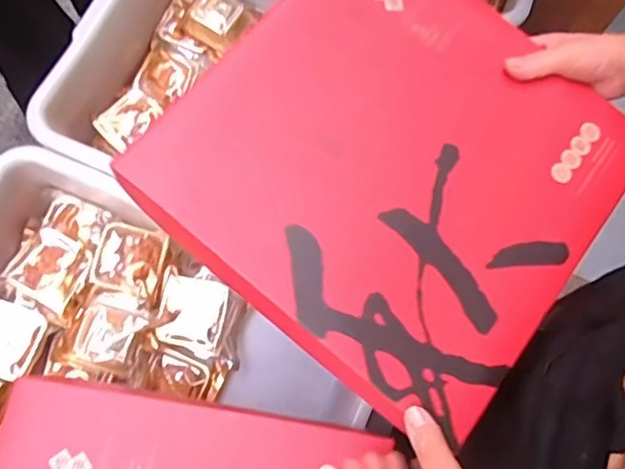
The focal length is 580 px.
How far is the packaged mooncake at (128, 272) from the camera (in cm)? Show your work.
Endpoints: (159, 232), (140, 307)
Real size ≈ 9.4 cm
Size in pixels = √((159 − 140)² + (307 − 232)²) = 77 px
Distance from the camera = focal length × real size ÷ size in pixels = 580 × 9.4 ÷ 77 = 70.8 cm
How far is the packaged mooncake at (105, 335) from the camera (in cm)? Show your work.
Endpoints: (117, 291), (90, 375)
Real size ≈ 10.3 cm
Size in pixels = √((117 − 90)² + (375 − 291)²) = 88 px
Distance from the camera = focal length × real size ÷ size in pixels = 580 × 10.3 ÷ 88 = 67.9 cm
